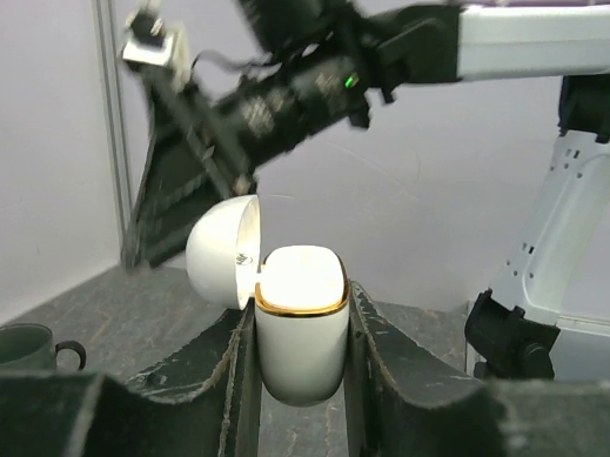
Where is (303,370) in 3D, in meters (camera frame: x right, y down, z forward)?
(0.000, 0.032, 0.104)

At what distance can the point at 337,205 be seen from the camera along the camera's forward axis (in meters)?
0.849

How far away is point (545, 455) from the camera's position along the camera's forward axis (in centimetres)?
3.0

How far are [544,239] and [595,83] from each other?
0.147 metres

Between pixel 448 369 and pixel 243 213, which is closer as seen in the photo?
pixel 448 369

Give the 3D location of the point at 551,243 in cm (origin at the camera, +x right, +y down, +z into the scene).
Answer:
(24.2, 1.5, 44.5)

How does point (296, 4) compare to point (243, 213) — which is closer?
point (243, 213)

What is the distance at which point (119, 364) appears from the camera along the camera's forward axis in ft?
2.088

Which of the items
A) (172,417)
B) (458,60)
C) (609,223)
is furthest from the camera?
(609,223)

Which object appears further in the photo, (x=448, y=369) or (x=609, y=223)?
(x=609, y=223)

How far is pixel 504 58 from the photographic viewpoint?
1.155ft

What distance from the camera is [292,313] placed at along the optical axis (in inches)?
3.98

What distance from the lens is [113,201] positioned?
3.242ft

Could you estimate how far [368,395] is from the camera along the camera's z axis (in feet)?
0.263

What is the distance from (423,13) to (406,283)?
0.588m

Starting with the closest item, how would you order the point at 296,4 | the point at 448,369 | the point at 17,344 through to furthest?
the point at 448,369
the point at 296,4
the point at 17,344

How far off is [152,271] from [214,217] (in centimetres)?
87.6

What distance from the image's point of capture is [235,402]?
0.078 m

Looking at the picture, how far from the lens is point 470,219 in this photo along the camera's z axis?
2.564 ft

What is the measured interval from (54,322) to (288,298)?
76.4cm

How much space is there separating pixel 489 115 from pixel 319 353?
72.1 cm

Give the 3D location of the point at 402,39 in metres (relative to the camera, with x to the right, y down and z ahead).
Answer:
(0.068, -0.132, 0.321)

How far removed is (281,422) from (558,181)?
39.6 centimetres
